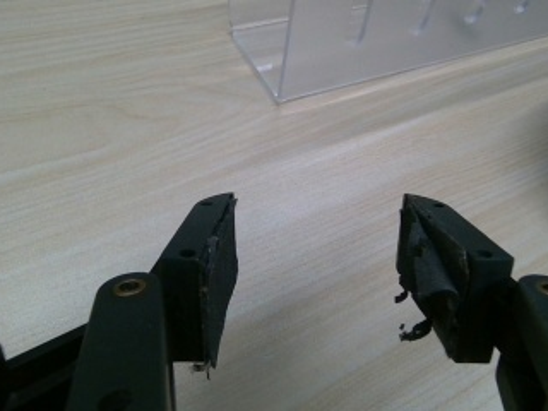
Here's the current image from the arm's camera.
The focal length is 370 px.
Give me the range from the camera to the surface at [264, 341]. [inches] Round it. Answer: 5in from the camera.
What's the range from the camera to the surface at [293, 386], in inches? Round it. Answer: About 5in from the camera.
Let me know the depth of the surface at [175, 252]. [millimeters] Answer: It's about 73mm away.
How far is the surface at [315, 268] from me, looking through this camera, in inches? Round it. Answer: It's 6in away.
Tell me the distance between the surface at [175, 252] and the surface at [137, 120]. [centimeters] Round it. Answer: 12cm
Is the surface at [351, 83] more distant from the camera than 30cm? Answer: No
